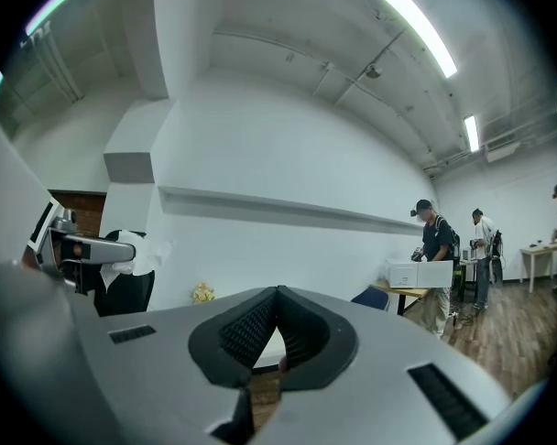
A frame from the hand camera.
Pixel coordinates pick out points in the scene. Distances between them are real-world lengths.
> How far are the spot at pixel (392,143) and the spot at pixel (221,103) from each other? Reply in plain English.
That's roughly 2.85 m.
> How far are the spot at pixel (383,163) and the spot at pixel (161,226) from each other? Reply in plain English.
That's roughly 2.61 m.
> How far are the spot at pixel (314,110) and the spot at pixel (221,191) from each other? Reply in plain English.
That's roughly 1.45 m.
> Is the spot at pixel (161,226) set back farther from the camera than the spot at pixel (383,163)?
no
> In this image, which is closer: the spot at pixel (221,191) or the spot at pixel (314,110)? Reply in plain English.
Going with the spot at pixel (221,191).
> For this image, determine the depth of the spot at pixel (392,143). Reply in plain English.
Roughly 1.93 m.
